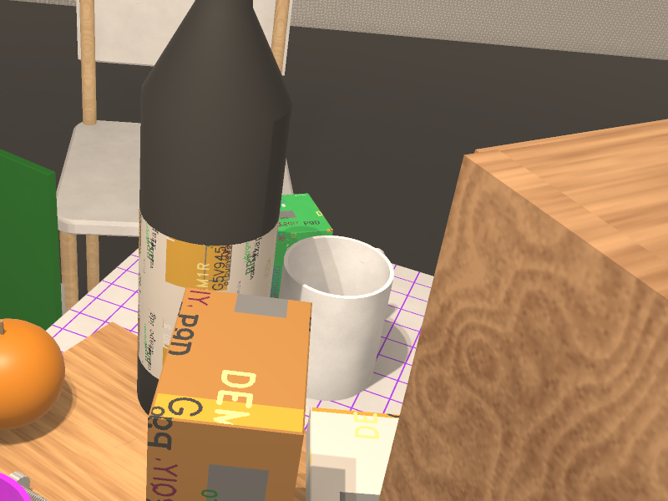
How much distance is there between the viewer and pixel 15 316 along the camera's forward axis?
138.6cm

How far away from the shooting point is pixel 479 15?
4043 mm

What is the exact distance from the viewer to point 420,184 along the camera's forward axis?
107.36 inches

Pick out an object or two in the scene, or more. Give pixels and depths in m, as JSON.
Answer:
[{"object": "mug", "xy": [336, 316], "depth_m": 0.575}]

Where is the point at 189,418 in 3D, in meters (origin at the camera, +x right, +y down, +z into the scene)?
(-0.060, 0.070, 0.343)

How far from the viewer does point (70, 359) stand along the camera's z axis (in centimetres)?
61.5

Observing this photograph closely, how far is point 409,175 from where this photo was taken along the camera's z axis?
109.16 inches

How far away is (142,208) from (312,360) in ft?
0.574

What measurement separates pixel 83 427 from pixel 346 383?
18.9 centimetres

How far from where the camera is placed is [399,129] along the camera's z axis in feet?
10.135

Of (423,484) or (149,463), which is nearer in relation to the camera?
(149,463)

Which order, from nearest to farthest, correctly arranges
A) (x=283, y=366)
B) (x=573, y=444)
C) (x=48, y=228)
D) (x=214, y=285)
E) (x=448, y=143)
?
(x=573, y=444), (x=283, y=366), (x=214, y=285), (x=48, y=228), (x=448, y=143)

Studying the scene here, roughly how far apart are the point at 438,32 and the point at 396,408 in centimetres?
367.1

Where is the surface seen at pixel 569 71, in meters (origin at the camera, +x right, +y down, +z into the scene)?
(1.128, -0.857, 3.943)

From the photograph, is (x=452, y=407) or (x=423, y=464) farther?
(x=423, y=464)

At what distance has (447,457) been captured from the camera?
371 mm

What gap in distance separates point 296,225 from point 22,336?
0.240m

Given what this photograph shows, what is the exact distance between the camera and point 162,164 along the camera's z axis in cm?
46.8
